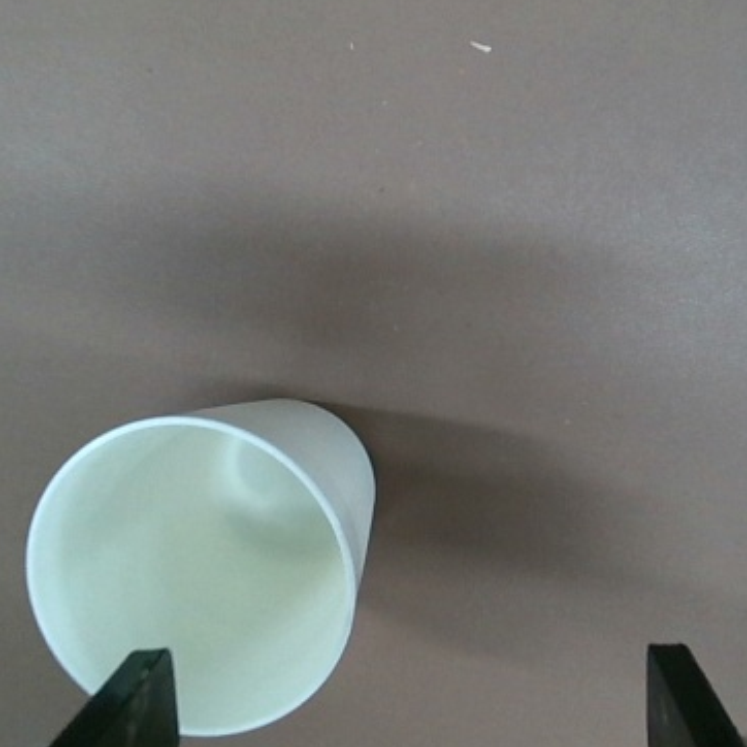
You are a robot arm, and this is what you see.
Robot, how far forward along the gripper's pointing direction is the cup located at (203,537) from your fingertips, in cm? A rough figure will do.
Approximately 8 cm.
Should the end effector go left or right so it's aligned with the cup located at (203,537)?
Left.
